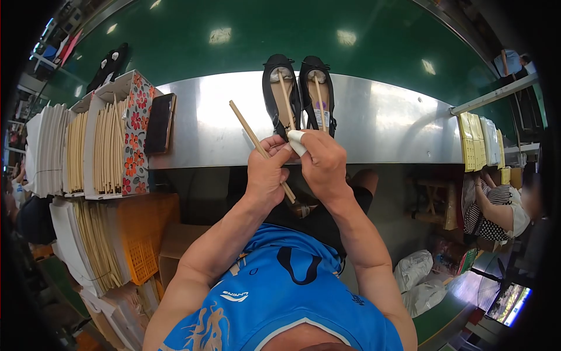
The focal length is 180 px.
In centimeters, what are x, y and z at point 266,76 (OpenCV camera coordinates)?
(-2.9, -22.3, 37.5)

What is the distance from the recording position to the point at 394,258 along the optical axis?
116.3cm

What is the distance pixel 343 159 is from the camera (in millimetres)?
276

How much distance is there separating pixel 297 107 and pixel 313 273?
0.352m

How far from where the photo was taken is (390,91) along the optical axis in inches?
16.73

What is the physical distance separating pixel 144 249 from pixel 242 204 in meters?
0.793

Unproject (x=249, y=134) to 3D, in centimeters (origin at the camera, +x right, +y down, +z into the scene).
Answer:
(-5.4, -7.0, 32.5)

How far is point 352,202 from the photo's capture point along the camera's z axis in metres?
0.311

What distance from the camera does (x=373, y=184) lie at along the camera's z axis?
2.146 feet

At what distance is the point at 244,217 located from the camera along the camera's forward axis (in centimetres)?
30.3

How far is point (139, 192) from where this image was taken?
1.111 ft

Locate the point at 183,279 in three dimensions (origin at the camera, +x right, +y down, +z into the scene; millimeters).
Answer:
(-164, 184, 237)

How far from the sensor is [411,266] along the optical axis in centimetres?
96.3

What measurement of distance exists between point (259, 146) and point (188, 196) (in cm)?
104.5

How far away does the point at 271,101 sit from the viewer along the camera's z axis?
369 millimetres
